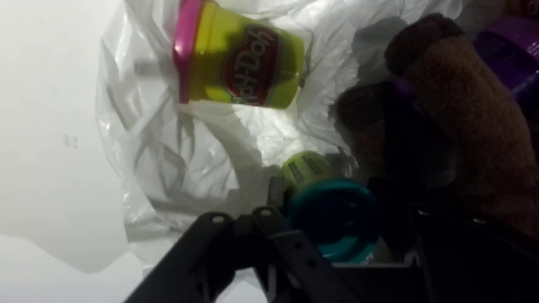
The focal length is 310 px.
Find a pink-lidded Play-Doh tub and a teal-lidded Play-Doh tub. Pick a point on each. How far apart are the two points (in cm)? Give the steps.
Pink-lidded Play-Doh tub: pixel (244, 62), depth ≈ 12.9 cm
Teal-lidded Play-Doh tub: pixel (330, 211), depth ≈ 14.1 cm
Difference across the image ≈ 7.5 cm
Depth difference = 14.1 − 12.9 = 1.2 cm
Total distance = √(difference across the image² + depth difference²) = √(7.5² + 1.2²) = 7.6 cm
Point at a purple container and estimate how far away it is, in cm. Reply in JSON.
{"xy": [508, 56], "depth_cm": 13.6}
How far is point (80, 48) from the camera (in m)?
0.172
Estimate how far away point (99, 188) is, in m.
0.219
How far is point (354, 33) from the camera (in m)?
0.158
